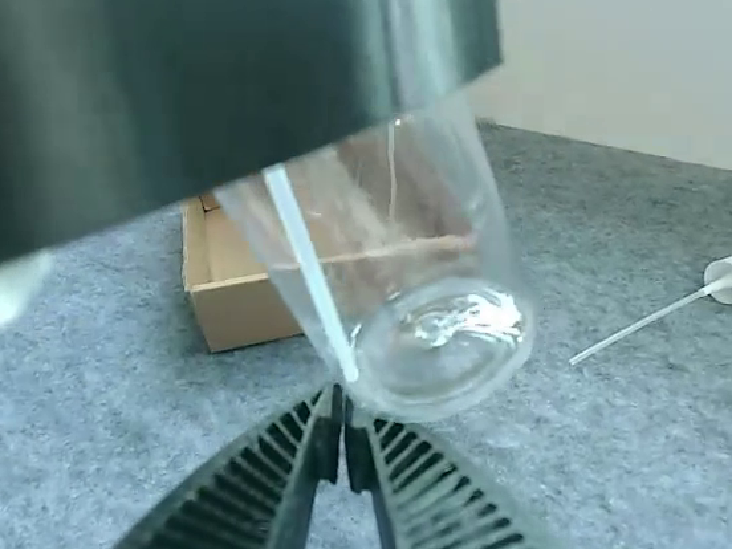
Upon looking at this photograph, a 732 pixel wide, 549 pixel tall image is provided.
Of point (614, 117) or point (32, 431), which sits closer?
point (32, 431)

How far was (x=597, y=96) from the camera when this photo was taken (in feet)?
1.424

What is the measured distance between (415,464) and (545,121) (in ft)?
1.373

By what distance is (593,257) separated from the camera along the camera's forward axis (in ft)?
1.109

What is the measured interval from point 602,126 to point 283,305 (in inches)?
11.60

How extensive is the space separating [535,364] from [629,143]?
24.3 cm

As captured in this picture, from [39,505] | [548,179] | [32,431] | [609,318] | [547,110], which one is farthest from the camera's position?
[547,110]

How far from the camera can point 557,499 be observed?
0.221m

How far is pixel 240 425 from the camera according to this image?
0.859 ft

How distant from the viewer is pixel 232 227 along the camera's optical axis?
1.278 ft

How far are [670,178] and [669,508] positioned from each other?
0.257 metres

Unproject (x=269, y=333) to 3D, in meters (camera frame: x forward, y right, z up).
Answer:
(0.296, -0.047, -0.029)

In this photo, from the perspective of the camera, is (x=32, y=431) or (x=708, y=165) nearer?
(x=32, y=431)

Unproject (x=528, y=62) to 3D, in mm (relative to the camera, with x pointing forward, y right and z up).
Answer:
(452, 123, 160)

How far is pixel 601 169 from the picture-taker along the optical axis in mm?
417

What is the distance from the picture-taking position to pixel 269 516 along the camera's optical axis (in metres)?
0.091

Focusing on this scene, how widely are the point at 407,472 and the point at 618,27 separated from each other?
1.306 feet

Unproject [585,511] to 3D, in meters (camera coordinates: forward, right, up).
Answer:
(0.216, 0.081, -0.087)

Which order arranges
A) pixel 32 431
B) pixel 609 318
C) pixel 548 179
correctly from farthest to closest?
pixel 548 179, pixel 609 318, pixel 32 431

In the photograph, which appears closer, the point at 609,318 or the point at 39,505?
the point at 39,505

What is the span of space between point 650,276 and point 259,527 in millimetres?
290

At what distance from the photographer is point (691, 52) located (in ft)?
1.259

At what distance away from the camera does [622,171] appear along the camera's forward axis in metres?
0.413
